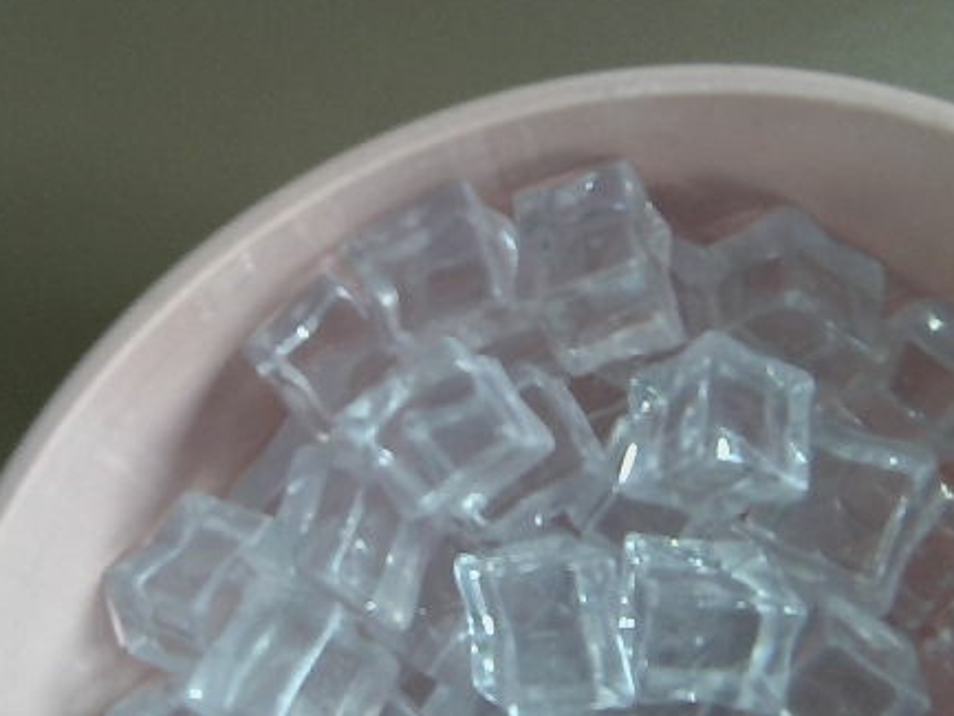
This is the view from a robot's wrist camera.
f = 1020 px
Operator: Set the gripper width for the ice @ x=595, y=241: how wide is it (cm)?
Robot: 2.4
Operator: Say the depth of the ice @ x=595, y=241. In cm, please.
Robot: 15.6
